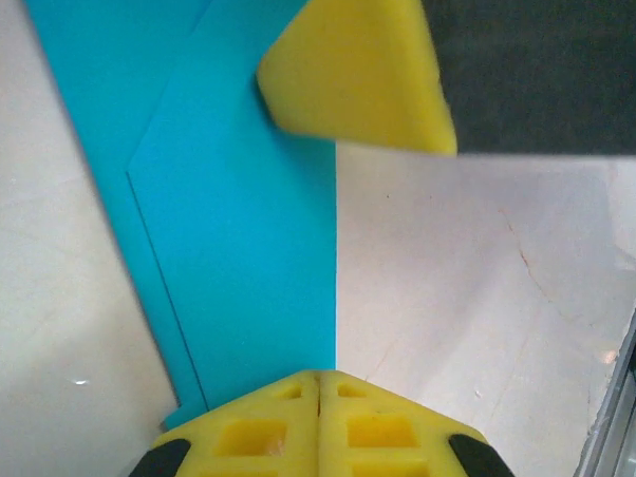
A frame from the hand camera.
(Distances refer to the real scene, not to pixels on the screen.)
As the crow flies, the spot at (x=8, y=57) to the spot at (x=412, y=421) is 84 millimetres.
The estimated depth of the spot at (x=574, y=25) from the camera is 58 millimetres.
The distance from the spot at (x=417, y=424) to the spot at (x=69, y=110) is 75 millimetres.
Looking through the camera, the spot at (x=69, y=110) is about 64 millimetres away.
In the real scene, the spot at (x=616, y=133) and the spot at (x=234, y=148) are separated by 65 millimetres, point to point.
